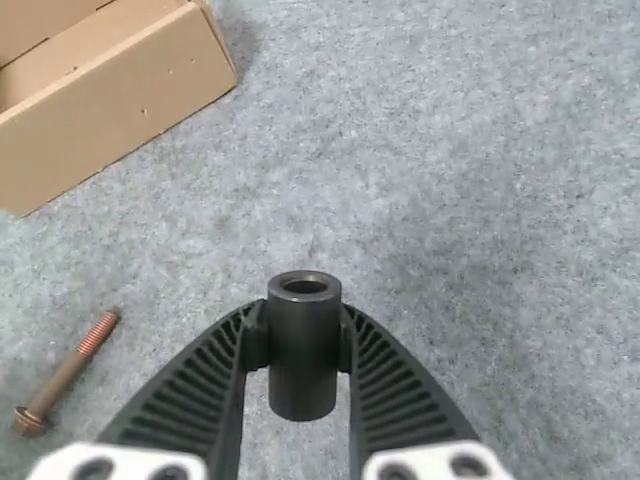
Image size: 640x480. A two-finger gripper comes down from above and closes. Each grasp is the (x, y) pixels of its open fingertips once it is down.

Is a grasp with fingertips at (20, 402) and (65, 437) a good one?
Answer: Yes

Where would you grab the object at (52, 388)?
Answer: [[55, 360], [95, 383]]

